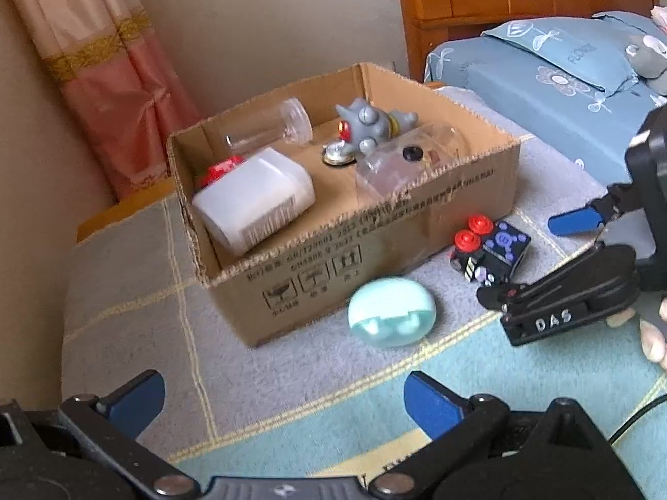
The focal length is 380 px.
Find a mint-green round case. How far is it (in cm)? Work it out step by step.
Position in the image: (389, 311)
Opposite edges: (347, 316), (436, 308)
Span in the image = √((436 − 347)² + (316 − 308)²) = 89 px
True span ≈ 5.9 cm
Depth = focal length × true span ÷ span in the image = 380 × 5.9 ÷ 89 = 25.2 cm
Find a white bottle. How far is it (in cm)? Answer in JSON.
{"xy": [252, 203], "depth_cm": 27.9}
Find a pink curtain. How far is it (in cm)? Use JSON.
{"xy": [111, 72], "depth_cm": 56.5}
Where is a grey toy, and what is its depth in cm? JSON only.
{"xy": [365, 122], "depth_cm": 30.0}
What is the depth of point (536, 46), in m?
0.661
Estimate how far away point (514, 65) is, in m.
0.680
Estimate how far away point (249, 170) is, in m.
0.297
